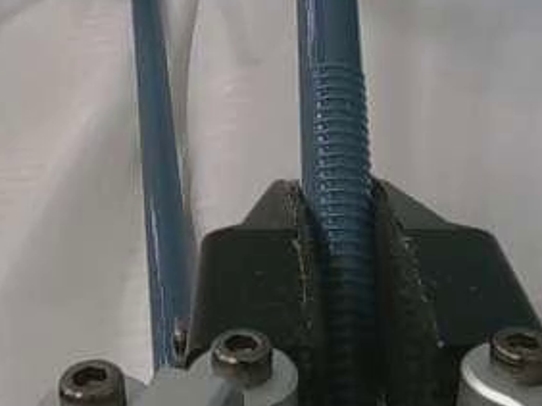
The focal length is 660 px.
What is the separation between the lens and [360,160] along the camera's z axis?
0.531 ft

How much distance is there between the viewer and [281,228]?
14.5cm

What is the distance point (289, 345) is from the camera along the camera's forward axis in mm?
114

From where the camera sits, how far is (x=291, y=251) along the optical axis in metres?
0.137

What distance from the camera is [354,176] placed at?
0.525 ft

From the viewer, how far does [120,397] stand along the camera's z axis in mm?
104

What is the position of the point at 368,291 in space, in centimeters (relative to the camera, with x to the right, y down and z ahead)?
(2.2, 2.0, 15.0)

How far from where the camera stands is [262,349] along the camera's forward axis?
10.6 centimetres

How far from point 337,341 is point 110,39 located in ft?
0.466

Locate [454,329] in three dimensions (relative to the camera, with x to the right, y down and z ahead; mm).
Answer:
(32, 22, 115)

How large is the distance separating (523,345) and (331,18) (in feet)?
0.318

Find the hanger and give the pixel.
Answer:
(335, 52)

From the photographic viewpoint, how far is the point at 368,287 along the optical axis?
0.151 m
